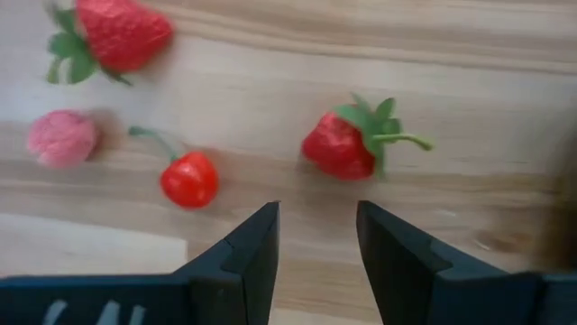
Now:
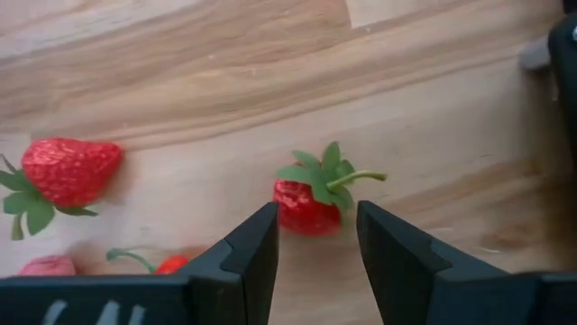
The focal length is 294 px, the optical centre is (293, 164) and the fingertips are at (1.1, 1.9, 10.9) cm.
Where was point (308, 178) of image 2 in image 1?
[363, 123]
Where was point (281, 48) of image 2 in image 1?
out of view
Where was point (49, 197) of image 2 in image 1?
[95, 51]
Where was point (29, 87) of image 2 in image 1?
out of view
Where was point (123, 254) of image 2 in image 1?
[147, 133]
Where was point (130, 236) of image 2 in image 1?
[157, 119]
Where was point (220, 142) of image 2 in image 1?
[278, 57]
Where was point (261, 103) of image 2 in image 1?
[332, 32]
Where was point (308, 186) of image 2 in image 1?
[357, 131]
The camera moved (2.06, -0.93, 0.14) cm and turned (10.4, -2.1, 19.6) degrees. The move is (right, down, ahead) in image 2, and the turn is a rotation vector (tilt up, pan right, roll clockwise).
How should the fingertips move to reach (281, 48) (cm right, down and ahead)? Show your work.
Same point in image 1: out of view, so can't triangulate
Depth ≈ 13.4 cm
Right of the camera = (x − centre x) × depth ÷ focal length = (281 − 293) × 13.4 ÷ 294 = -0.5 cm
Down from the camera = (y − centre y) × depth ÷ focal length = (48 − 164) × 13.4 ÷ 294 = -5.3 cm
Offset = (right, down, depth) − fingertips = (-0.5, -5.3, 13.4) − (1.1, 1.9, 10.9) = (-1.6, -7.2, 2.5) cm
Between the fingers? no
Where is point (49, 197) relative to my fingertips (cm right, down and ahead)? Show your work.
Same point in image 1: (95, 51)
Lens distortion: small
With the camera's turn undone = (95, 51) rotated by (-10.4, 2.1, -19.6) degrees = (100, 176)
Shift in x = 100 − 49 = 51 px
Pixels from centre = 100 − 293 = -193 px
Depth = (focal length × move right − pixels from centre × move ahead) ÷ shift = (294 × 2.06 − (-193) × 0.14) ÷ 51 = (605.64 − (-27.02)) ÷ 51 = 632.66 ÷ 51 = 12.4 cm
Right of the camera ≈ -10.5 cm
Down from the camera ≈ 1.4 cm
Offset = (right, down, depth) − fingertips = (-10.5, 1.4, 12.4) − (1.1, 1.9, 10.9) = (-11.6, -0.5, 1.5) cm
Between the fingers? no
